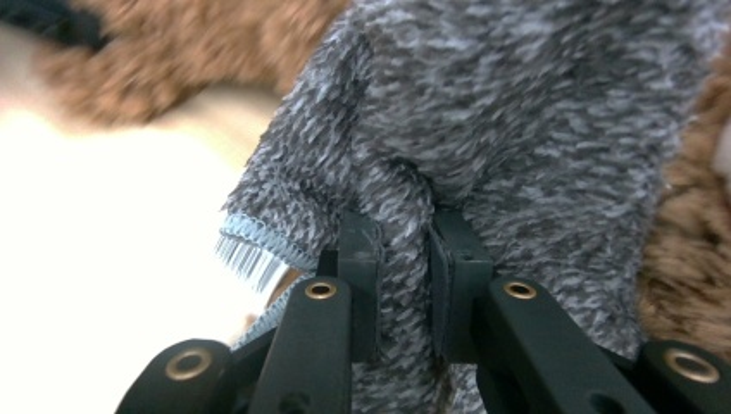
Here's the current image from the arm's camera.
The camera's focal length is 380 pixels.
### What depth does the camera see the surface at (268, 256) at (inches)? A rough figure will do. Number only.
4

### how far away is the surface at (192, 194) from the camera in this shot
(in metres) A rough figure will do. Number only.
0.15

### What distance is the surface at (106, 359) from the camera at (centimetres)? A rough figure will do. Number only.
13

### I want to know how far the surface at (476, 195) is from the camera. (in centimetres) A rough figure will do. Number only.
10

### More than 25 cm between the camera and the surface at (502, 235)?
no

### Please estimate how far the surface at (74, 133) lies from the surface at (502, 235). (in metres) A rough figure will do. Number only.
0.17

